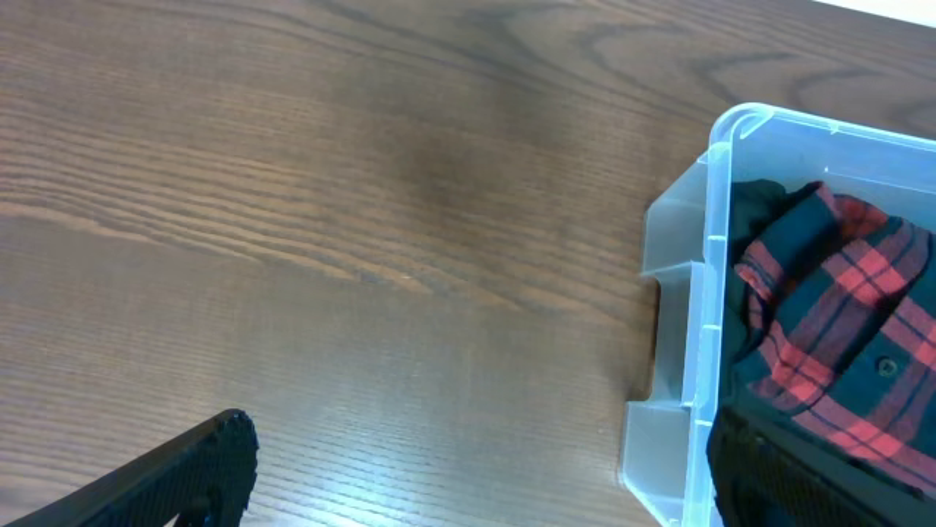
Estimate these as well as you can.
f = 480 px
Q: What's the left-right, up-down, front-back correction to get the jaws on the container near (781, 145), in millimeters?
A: 201 to the right / 7 up / 237 forward
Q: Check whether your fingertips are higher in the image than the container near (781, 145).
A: no
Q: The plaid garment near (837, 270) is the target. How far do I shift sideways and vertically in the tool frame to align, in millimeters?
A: 231 to the right / 61 down
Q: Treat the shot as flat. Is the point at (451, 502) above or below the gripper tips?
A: below
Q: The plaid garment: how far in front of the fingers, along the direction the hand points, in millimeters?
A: 194
